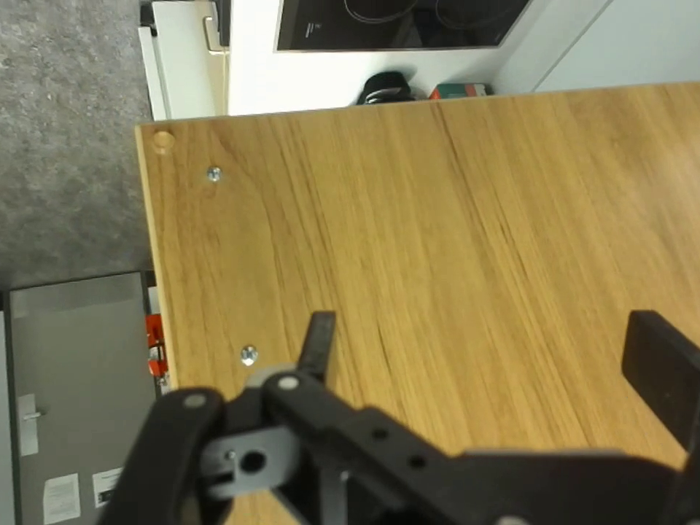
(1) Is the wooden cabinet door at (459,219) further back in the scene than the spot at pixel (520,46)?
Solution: no
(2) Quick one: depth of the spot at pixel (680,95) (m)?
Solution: 0.393
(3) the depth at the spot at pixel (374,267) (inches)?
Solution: 11.5
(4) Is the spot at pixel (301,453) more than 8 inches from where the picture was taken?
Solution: no
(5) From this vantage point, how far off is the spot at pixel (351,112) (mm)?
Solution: 326
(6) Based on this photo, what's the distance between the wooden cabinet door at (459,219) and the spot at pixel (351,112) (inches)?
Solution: 3.7
